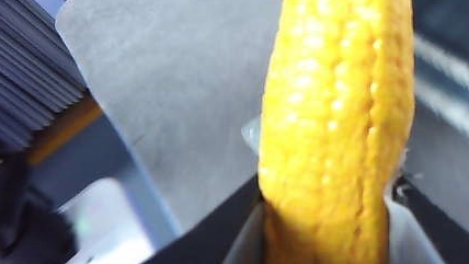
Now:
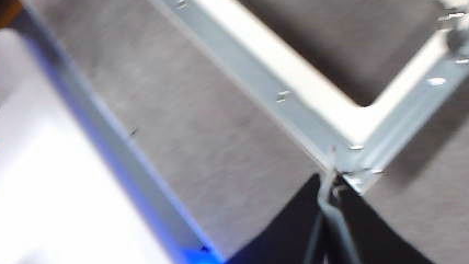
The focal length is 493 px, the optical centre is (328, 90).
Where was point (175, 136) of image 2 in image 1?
out of view
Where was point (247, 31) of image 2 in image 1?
hidden
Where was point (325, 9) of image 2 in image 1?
[440, 196]
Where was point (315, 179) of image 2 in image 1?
on the gripper
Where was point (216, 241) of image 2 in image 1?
out of view
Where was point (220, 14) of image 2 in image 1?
hidden
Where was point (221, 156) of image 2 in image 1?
out of view
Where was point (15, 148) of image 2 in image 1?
out of view
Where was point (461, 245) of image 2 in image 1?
out of view
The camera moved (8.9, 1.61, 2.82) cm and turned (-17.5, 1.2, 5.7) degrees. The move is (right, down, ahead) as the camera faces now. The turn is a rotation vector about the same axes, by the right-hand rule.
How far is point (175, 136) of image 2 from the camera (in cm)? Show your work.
In image 1: out of view, so can't triangulate
Estimated depth ~ 40.5 cm
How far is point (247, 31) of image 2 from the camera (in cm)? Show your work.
In image 1: hidden, so can't triangulate
Estimated depth ~ 36.4 cm
